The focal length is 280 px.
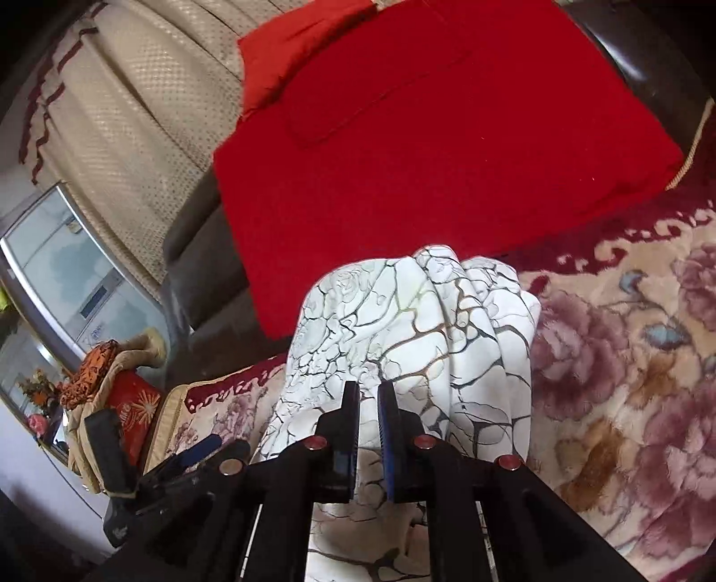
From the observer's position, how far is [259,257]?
1.807 ft

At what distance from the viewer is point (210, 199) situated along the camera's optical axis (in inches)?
24.96

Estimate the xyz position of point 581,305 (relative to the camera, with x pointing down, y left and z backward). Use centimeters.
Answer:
(-0.8, -21.5, -20.2)

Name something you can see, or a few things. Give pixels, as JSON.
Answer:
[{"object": "beige cover", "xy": [134, 112]}]

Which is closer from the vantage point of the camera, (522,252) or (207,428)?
(522,252)

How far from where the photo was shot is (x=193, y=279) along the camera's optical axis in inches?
29.18

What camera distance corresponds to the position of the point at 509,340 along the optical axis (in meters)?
0.166

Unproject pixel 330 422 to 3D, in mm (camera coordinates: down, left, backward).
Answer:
(40, 11, -94)

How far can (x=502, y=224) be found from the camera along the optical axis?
0.335 m

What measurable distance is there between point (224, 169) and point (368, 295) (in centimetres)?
59.9

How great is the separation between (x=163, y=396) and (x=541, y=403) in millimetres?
1021

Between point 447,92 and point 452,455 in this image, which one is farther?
point 447,92

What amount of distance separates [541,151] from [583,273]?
7.99 inches

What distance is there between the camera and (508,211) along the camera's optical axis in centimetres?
32.7

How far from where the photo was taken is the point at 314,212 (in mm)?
478

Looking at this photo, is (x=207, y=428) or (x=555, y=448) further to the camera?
(x=207, y=428)

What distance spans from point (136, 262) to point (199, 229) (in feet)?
2.355

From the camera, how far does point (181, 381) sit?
0.779 metres
